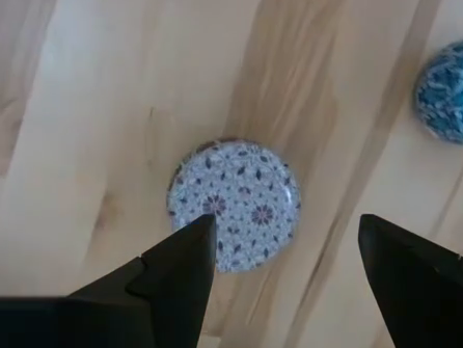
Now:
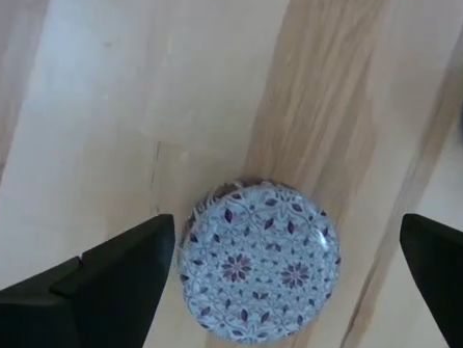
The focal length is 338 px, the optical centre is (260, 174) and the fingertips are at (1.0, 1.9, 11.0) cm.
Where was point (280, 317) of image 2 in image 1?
[250, 249]
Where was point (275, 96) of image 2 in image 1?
[252, 68]
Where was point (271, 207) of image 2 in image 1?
[243, 157]
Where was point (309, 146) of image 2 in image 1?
[280, 113]
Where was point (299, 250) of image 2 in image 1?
[265, 194]
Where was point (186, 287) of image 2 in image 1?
[173, 220]
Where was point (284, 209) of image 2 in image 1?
[254, 159]
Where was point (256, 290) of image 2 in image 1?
[230, 226]
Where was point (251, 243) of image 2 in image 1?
[226, 186]
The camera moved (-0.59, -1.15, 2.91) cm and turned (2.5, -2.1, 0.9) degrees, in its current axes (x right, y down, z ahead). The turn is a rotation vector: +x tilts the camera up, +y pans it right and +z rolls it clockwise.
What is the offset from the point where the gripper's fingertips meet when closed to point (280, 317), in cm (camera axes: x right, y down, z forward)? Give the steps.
Match in image 1: (250, 249)
Lens distortion: small
Without the rotation = (250, 249) rotated by (-2.5, 2.1, -0.9) degrees = (264, 265)
Disparity in y = 265 - 317 = -52 px
Pixels from centre = 265 - 174 = 91 px
Depth = (focal length · move down - pixels from centre · move ahead) / disparity = (338 · (-1.15) - 91 · 2.91) / (-52) = (-388.7 - 264.81) / (-52) = -653.51 / (-52) = 12.6 cm
Right of the camera = (x - centre x) · depth / focal length = (280 - 260) · 12.6 / 338 = 0.7 cm
Down from the camera = (y - centre y) · depth / focal length = (317 - 174) · 12.6 / 338 = 5.3 cm
From the fingertips = (right, down, depth) - fingertips = (0.7, 5.3, 12.6) - (1.0, 1.9, 11.0) = (-0.3, 3.4, 1.6) cm
Between the fingers? no
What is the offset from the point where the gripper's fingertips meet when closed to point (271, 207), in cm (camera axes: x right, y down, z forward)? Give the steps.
Match in image 1: (243, 157)
Lens distortion: small
Without the rotation = (243, 157) rotated by (-2.5, 2.1, -0.9) degrees = (255, 172)
Disparity in y = 172 - 207 = -35 px
Pixels from centre = 172 - 174 = -2 px
Depth = (focal length · move down - pixels from centre · move ahead) / disparity = (338 · (-1.15) - (-2) · 2.91) / (-35) = (-388.7 - (-5.82)) / (-35) = -382.88 / (-35) = 10.9 cm
Right of the camera = (x - centre x) · depth / focal length = (271 - 260) · 10.9 / 338 = 0.4 cm
Down from the camera = (y - centre y) · depth / focal length = (207 - 174) · 10.9 / 338 = 1.1 cm
From the fingertips = (right, down, depth) - fingertips = (0.4, 1.1, 10.9) - (1.0, 1.9, 11.0) = (-0.6, -0.8, -0.1) cm
Between the fingers? yes
